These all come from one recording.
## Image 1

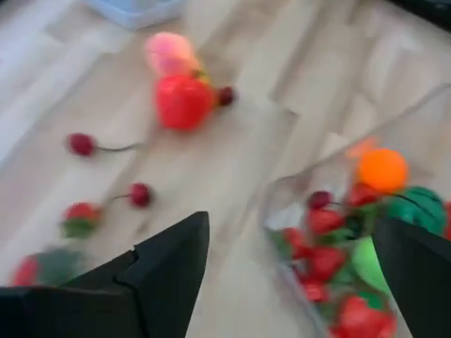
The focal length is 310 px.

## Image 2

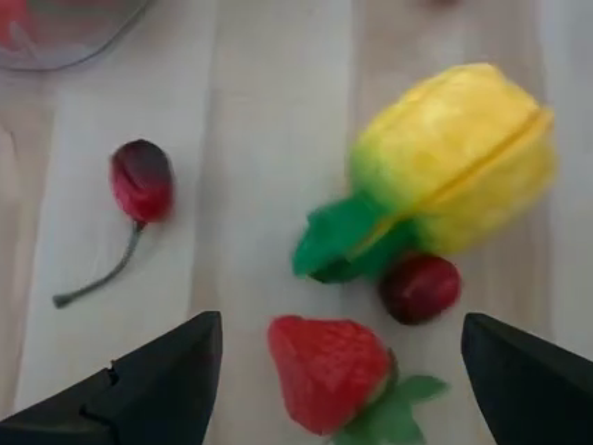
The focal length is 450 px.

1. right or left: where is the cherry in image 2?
right
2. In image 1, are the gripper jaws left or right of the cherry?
left
